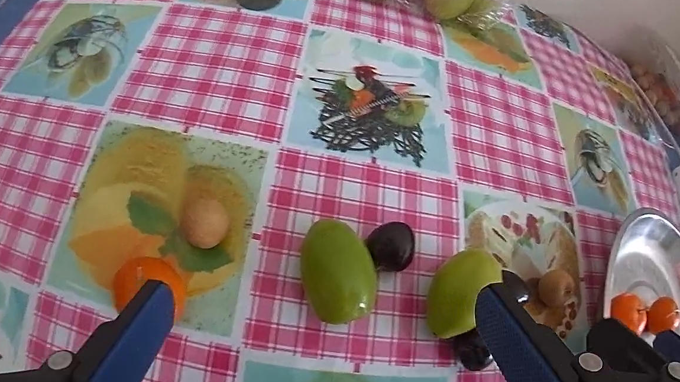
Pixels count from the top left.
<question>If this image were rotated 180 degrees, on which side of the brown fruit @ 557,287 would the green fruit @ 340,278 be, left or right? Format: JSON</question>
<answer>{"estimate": "right"}</answer>
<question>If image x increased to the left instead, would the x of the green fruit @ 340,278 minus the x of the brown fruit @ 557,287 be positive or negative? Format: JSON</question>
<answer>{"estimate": "positive"}</answer>
